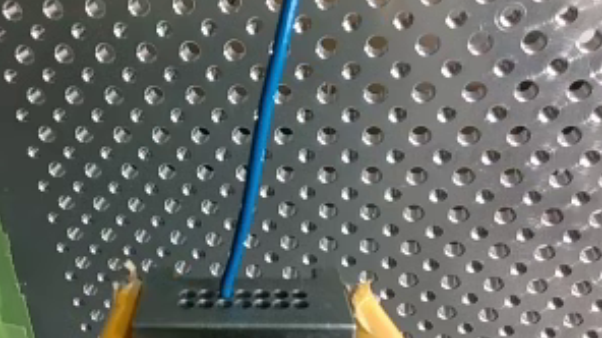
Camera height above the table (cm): 26
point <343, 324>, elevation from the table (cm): 17
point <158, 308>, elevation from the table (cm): 17
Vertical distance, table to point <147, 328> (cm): 18
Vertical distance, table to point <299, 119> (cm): 0
